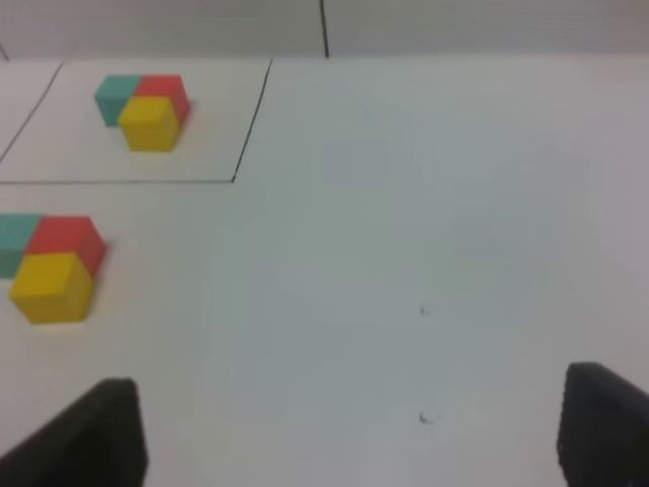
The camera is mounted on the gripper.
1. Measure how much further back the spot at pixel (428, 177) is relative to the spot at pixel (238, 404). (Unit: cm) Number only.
14.5
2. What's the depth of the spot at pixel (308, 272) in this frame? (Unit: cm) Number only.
49.0
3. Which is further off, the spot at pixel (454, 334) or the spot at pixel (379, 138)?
spot at pixel (379, 138)
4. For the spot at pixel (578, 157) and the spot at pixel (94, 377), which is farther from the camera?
spot at pixel (578, 157)
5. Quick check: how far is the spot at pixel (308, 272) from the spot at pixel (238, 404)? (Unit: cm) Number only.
12.2
